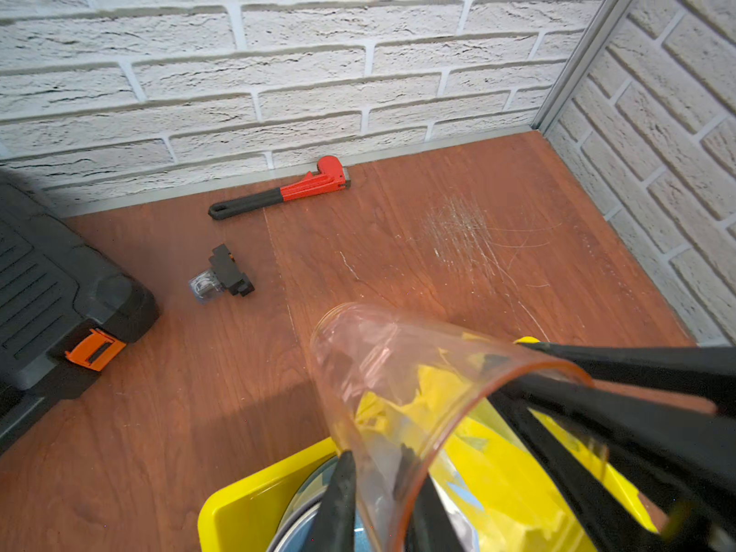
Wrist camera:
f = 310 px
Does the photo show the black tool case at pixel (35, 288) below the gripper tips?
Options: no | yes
no
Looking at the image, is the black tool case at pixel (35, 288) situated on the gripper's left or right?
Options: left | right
left
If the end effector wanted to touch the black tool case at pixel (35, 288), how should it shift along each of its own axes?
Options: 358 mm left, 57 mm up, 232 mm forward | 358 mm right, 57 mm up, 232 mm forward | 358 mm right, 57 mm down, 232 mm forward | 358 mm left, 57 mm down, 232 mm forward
358 mm left, 57 mm down, 232 mm forward
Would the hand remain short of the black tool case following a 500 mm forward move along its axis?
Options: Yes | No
No
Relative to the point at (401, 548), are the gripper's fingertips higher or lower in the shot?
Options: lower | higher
higher
